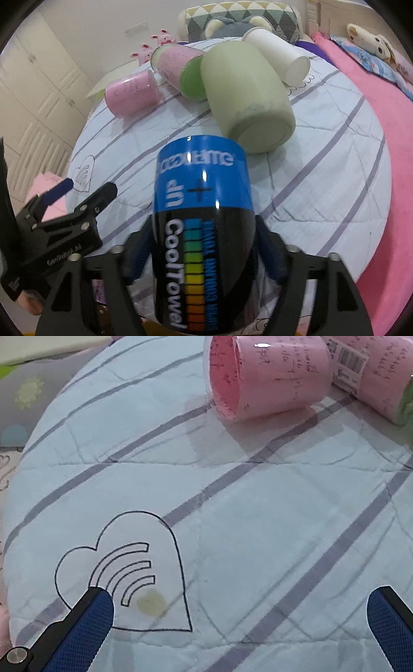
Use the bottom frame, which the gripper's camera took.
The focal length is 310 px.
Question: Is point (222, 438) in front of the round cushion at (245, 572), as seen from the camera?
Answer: Nope.

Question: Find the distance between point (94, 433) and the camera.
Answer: About 20.0 centimetres.

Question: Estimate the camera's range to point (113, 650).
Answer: About 11.8 centimetres.

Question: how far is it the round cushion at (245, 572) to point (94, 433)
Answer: About 14.0 centimetres.

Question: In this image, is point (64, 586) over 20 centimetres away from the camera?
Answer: Nope.

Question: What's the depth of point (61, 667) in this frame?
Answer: About 7.3 centimetres.

